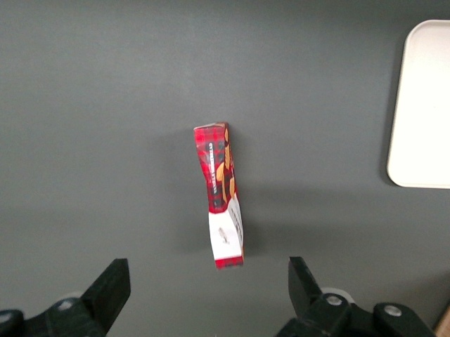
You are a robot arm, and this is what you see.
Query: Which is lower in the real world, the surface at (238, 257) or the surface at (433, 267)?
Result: the surface at (433, 267)
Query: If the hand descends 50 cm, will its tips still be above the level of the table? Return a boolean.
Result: false
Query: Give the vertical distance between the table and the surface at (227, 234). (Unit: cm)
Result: 10.1 cm
